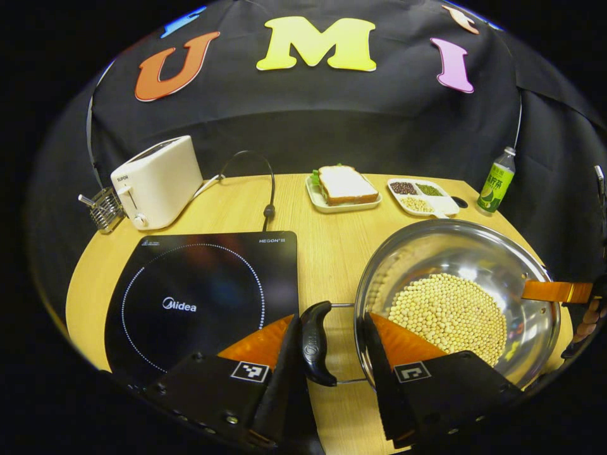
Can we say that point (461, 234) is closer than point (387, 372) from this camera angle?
No

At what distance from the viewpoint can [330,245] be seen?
0.296 m

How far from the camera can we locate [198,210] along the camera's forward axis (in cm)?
39.4

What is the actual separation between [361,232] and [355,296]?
0.437 ft

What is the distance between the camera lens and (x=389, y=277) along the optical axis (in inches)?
7.52

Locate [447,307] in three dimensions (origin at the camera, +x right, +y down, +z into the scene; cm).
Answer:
(15.9, 10.5, 16.9)

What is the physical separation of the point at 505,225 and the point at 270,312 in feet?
1.733

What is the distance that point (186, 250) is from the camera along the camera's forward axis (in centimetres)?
24.5

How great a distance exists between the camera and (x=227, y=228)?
341 mm

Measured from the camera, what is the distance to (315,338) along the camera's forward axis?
0.114 meters

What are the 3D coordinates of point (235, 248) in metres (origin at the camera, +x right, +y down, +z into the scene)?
(-0.089, 0.029, 0.250)

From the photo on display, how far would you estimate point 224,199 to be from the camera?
426 millimetres

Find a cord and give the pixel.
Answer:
(269, 212)

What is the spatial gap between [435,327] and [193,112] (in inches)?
28.99

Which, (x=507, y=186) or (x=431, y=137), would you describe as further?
(x=431, y=137)

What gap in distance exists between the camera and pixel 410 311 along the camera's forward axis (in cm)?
17.5

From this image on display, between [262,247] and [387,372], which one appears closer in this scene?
[387,372]

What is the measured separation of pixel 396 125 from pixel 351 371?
2.188 ft
